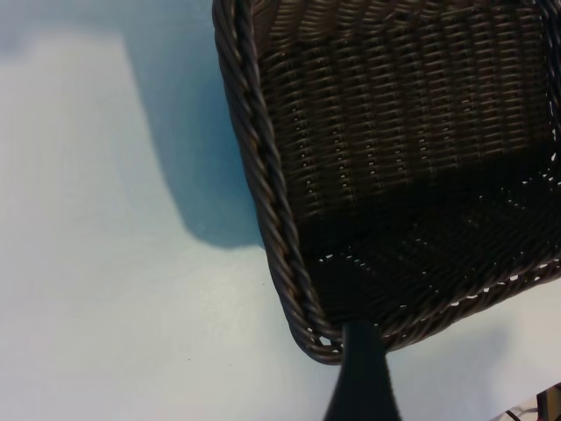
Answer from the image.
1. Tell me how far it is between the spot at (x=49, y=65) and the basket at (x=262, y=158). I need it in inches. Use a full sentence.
The segment joining the spot at (x=49, y=65) and the basket at (x=262, y=158) has a length of 5.4 in.
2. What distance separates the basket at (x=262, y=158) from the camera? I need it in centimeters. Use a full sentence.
In this image, the depth of the basket at (x=262, y=158) is roughly 20.9 cm.
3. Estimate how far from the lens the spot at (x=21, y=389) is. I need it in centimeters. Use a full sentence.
Relative to the camera, the spot at (x=21, y=389) sits at a depth of 28.3 cm.
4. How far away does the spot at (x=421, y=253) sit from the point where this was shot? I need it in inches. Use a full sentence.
Looking through the camera, the spot at (x=421, y=253) is about 11.9 in away.
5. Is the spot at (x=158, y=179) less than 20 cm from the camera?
no
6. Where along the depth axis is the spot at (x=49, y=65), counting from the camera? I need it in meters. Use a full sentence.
The depth of the spot at (x=49, y=65) is 0.251 m.
